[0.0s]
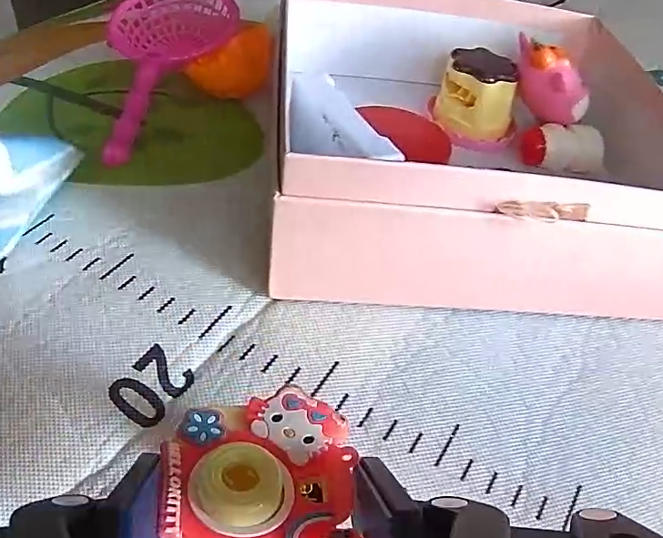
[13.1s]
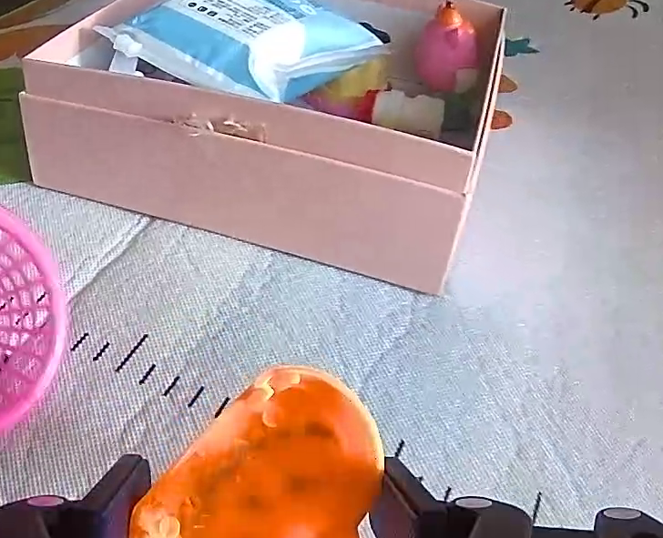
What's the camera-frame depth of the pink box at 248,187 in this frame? 27.4 cm
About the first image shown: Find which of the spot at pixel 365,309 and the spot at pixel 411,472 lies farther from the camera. The spot at pixel 365,309
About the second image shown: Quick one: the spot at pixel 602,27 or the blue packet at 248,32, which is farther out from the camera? The spot at pixel 602,27
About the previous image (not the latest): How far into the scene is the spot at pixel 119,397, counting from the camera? 23.1 cm
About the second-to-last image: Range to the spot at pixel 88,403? 22.7 cm
